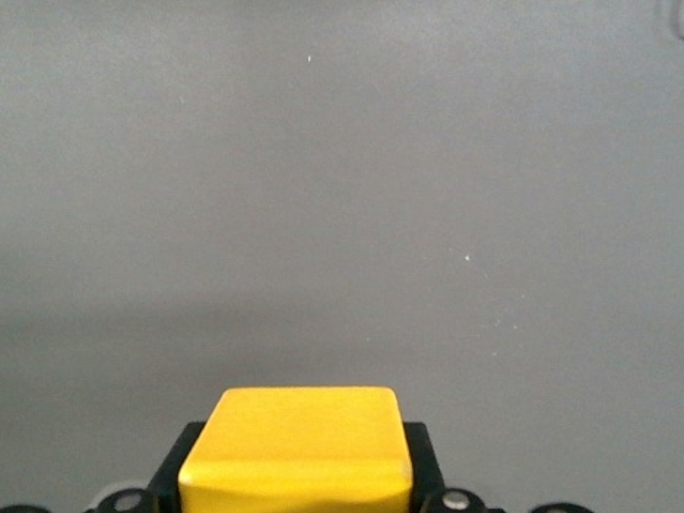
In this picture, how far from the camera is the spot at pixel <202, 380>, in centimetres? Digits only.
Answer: 57.2
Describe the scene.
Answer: A plain grey surface with a few pale specks fills most of the view. At the bottom edge is a smooth yellow block-like object with black parts and screws on both sides. A sliver of something is just visible in the top right corner.
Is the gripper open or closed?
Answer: Can't tell from this view
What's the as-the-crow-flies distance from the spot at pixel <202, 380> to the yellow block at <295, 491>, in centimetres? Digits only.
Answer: 47.9
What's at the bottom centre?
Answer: It's a smooth yellow block-like object with rounded edges.
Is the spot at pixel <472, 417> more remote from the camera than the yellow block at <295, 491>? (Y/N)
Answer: Y.
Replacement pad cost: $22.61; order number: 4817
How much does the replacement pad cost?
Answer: $22.61
